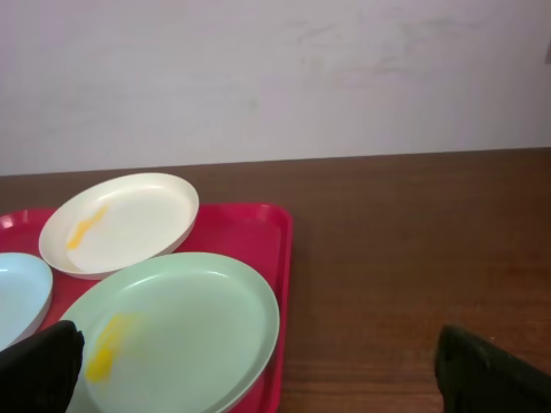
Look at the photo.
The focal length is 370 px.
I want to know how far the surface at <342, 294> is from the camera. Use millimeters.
roughly 347 millimeters
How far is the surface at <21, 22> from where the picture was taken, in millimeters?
roughly 538 millimeters
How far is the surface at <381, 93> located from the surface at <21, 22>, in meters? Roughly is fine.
roughly 0.56 meters
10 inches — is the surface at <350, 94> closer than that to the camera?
no
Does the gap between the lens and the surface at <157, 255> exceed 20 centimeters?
yes
